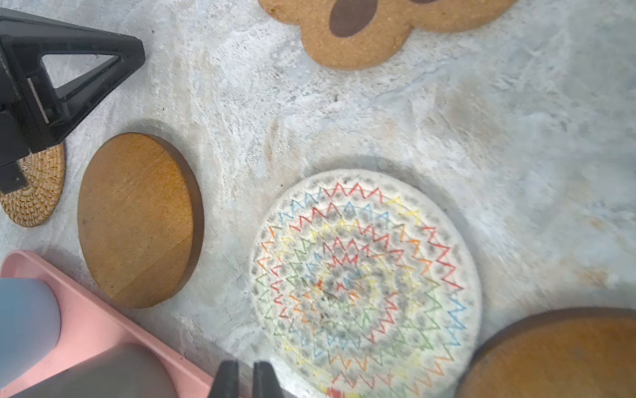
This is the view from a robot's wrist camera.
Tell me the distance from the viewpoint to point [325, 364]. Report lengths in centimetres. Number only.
18.7
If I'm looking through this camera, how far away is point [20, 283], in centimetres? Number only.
25.1
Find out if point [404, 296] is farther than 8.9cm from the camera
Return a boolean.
True
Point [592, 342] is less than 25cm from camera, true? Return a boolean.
True
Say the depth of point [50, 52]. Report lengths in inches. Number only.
6.6
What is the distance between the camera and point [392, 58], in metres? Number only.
0.175
